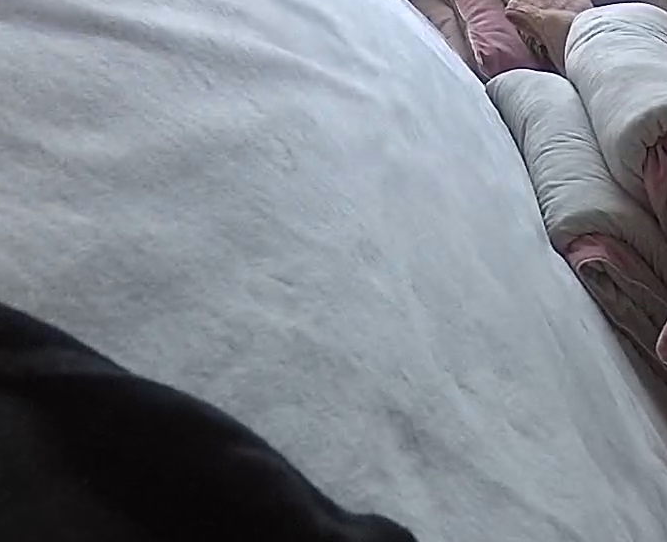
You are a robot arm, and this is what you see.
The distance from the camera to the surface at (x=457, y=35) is 166.7cm.
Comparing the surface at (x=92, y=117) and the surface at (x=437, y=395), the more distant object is the surface at (x=437, y=395).
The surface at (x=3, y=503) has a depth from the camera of 10.4cm.
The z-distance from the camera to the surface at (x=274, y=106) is 33.0cm.
